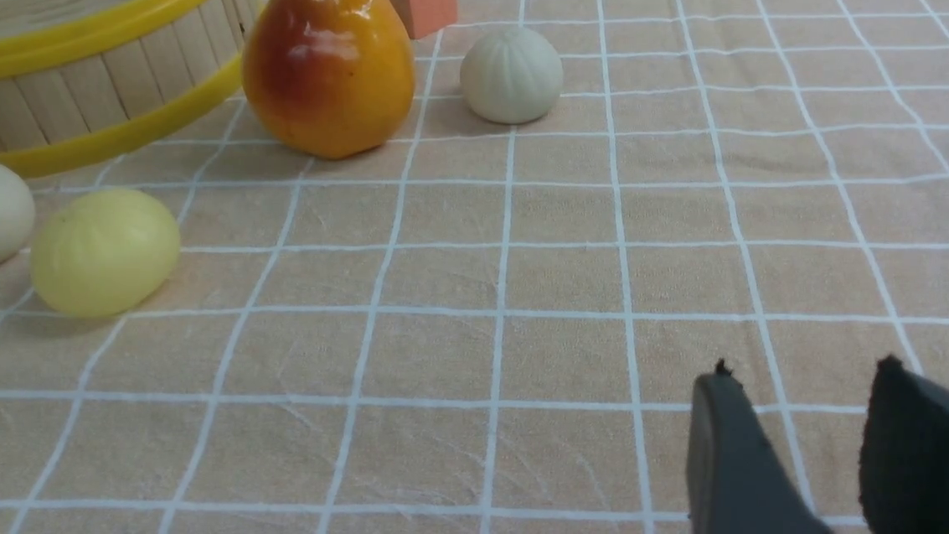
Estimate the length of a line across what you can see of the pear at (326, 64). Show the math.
Actual size: about 7.8 cm
Edge pixels: (264, 126), (389, 2)
Size in pixels = sqrt((389 - 264)^2 + (126 - 2)^2) = 176 px
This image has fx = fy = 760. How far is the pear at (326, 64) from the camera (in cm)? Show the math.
Distance = focal length * actual size / size in pixels = 760 * 7.8 / 176 = 33.7 cm
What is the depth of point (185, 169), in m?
0.361
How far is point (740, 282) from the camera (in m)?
0.289
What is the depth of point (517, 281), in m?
0.297
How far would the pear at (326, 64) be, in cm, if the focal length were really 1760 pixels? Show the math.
Distance = focal length * actual size / size in pixels = 1760 * 7.8 / 176 = 78.0 cm
